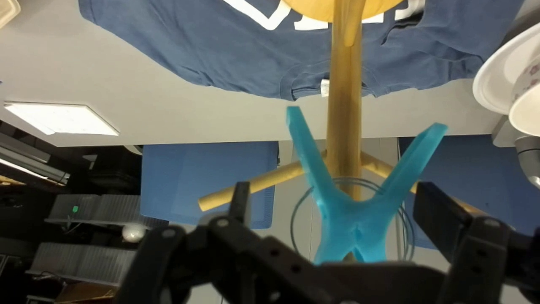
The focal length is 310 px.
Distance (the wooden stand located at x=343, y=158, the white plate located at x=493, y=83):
357 mm
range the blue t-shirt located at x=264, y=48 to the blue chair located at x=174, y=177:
689 mm
